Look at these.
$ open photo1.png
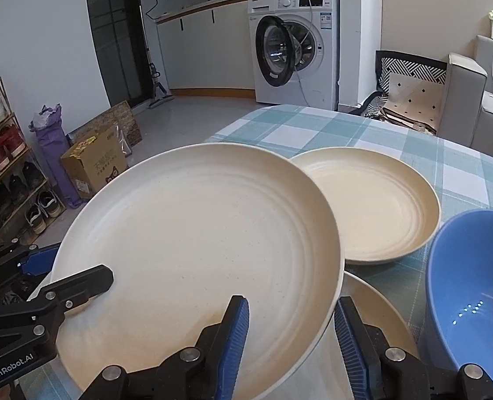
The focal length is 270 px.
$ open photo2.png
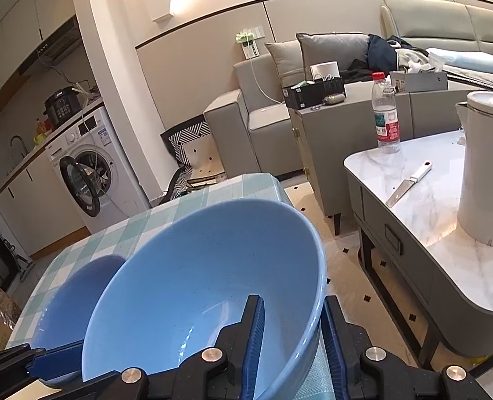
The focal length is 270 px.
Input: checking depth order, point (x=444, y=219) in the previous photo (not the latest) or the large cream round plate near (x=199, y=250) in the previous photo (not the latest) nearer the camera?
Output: large cream round plate near (x=199, y=250) in the previous photo (not the latest)
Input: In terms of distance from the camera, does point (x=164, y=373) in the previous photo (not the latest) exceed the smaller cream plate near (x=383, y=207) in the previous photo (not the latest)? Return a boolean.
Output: false
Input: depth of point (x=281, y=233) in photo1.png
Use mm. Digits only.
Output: 165
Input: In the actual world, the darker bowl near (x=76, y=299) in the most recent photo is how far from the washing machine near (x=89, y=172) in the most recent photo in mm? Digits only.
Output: 1477
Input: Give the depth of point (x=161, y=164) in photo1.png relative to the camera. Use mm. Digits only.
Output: 216
